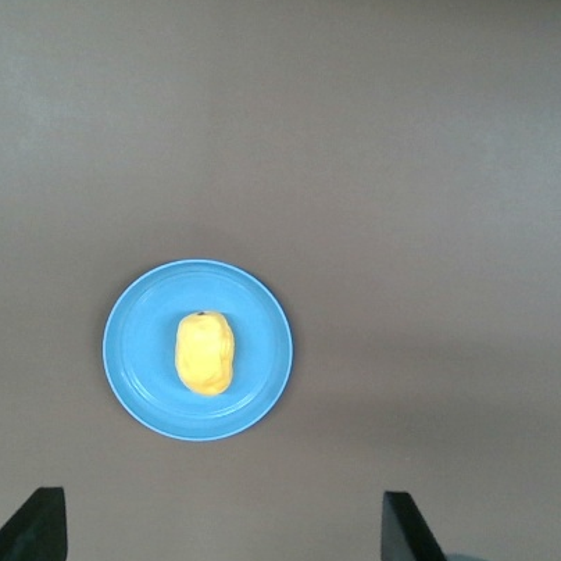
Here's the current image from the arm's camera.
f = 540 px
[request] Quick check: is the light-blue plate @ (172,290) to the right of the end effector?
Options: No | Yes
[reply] No
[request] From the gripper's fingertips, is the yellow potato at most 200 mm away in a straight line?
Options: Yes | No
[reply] No
